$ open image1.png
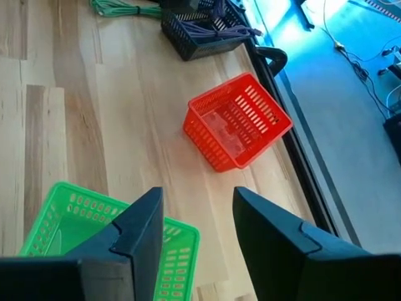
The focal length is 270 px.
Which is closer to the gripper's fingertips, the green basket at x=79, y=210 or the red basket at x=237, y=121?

green basket

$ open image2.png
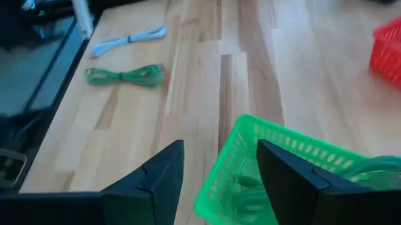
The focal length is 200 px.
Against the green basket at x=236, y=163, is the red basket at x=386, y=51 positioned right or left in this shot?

right

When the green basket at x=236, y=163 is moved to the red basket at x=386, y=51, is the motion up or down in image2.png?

up

